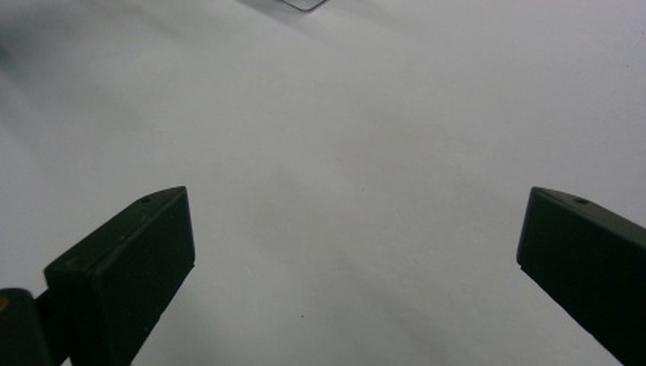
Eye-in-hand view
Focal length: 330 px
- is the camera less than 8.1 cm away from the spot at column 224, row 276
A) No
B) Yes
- A) No
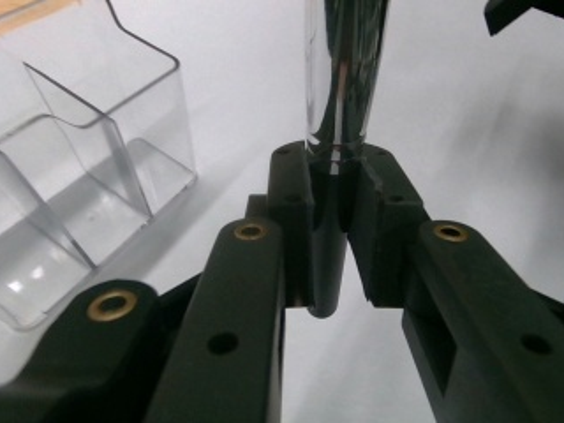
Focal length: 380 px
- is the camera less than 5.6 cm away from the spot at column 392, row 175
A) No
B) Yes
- A) No
